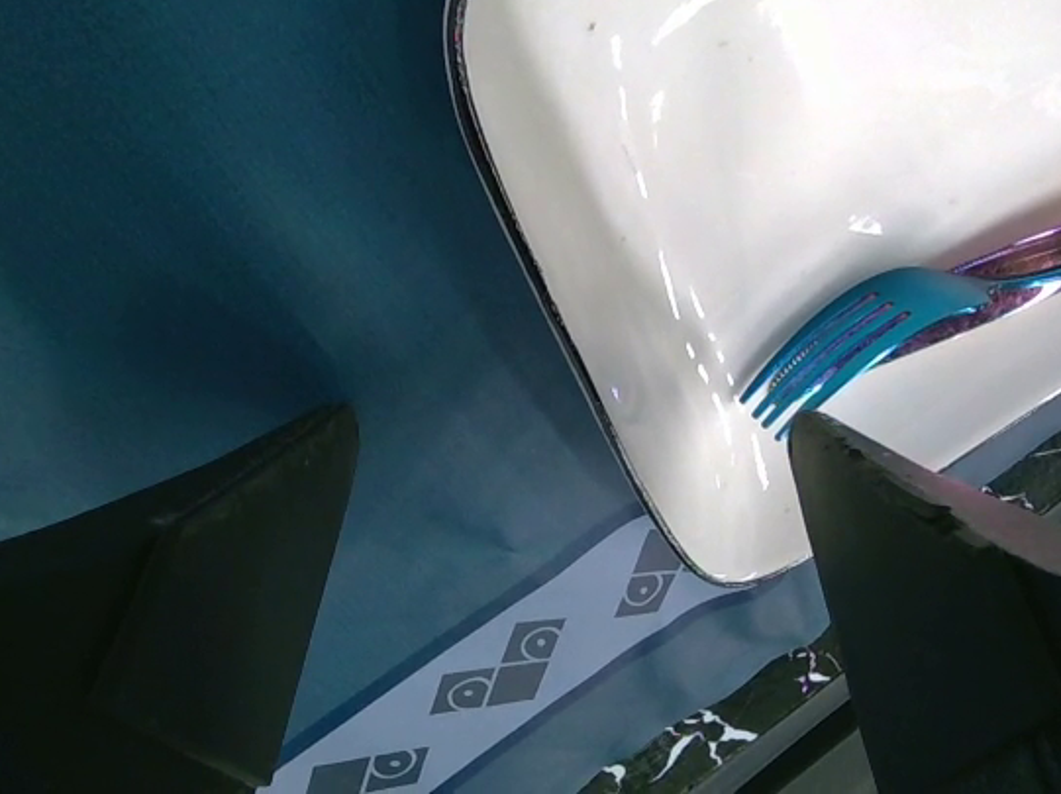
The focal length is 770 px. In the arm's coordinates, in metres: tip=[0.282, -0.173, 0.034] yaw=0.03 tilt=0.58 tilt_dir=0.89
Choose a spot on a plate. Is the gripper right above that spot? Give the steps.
Plate: pixel (759, 79)
Where the gripper would land: (533, 379)
Offset right in the image ≈ 0.040 m
Offset up in the image ≈ 0.063 m
Image right, in the arm's axes = (cos(yaw), sin(yaw)) = (cos(0.03), sin(0.03)) = (1.000, 0.030)
Image up, in the arm's axes = (-sin(yaw), cos(yaw)) = (-0.030, 1.000)
Move = offset right · image right + offset up · image up = 0.040 · (1.000, 0.030) + 0.063 · (-0.030, 1.000) = (0.038, 0.064) m
Target = tip + move = (0.282, -0.173) + (0.038, 0.064) = (0.320, -0.109) m
Length of the move = √(0.038² + 0.064²) = 0.074 m
Lined up (within 0.02 m)? 0.074 ≥ 0.02, so no
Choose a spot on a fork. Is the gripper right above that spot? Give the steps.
Fork: pixel (877, 318)
Where the gripper would land: (533, 379)
Offset right in the image ≈ 0.073 m
Offset up in the image ≈ 0.012 m
Image right, in the arm's axes = (cos(yaw), sin(yaw)) = (cos(0.03), sin(0.03)) = (1.000, 0.030)
Image up, in the arm's axes = (-sin(yaw), cos(yaw)) = (-0.030, 1.000)
Move = offset right · image right + offset up · image up = 0.073 · (1.000, 0.030) + 0.012 · (-0.030, 1.000) = (0.073, 0.014) m
Target = tip + move = (0.282, -0.173) + (0.073, 0.014) = (0.355, -0.159) m
Length of the move = √(0.073² + 0.014²) = 0.074 m
Lined up (within 0.02 m)? 0.074 ≥ 0.02, so no
